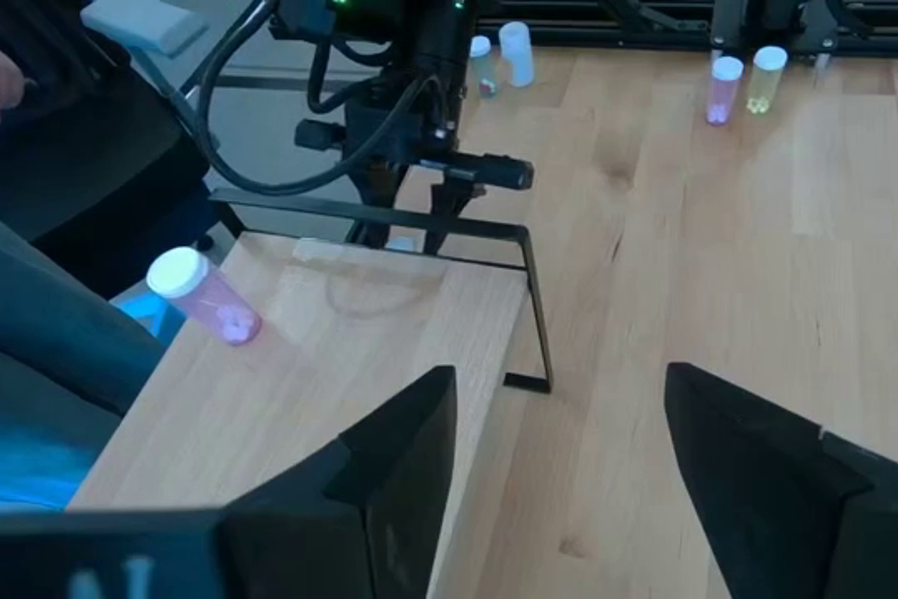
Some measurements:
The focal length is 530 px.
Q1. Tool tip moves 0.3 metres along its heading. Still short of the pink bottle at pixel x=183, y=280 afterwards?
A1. No

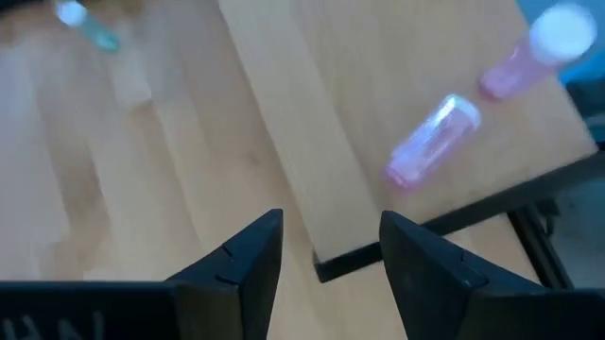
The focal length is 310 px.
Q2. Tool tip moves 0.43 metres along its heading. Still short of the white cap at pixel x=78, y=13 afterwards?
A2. No

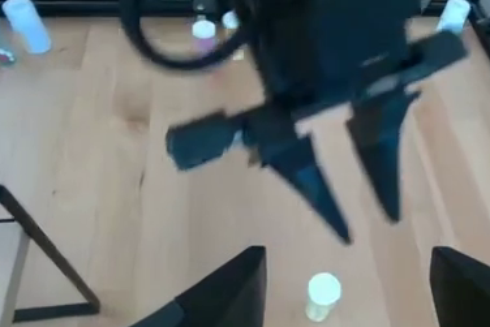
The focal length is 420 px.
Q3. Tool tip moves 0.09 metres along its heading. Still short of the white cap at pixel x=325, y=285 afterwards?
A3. Yes

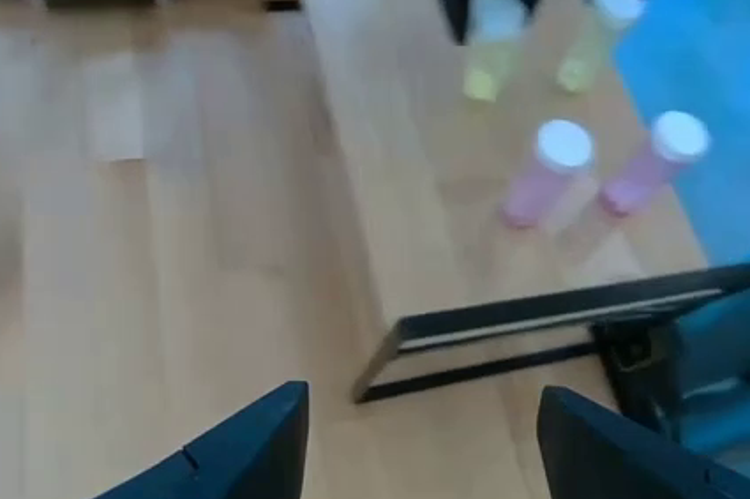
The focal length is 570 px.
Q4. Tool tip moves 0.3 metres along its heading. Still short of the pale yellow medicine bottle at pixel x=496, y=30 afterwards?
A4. No

